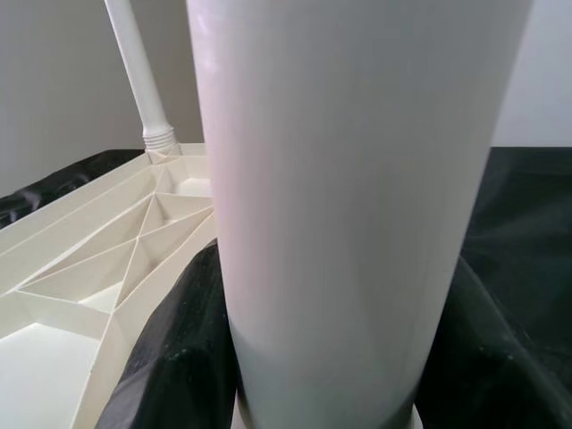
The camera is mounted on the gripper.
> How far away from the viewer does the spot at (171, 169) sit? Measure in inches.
19.4 inches
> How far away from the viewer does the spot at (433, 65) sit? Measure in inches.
1.7 inches
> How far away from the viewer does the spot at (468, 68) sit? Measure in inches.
1.8 inches
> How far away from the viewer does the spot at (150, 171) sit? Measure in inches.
19.4 inches
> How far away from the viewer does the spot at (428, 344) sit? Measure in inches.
2.3 inches
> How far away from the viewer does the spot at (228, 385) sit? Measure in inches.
2.4 inches
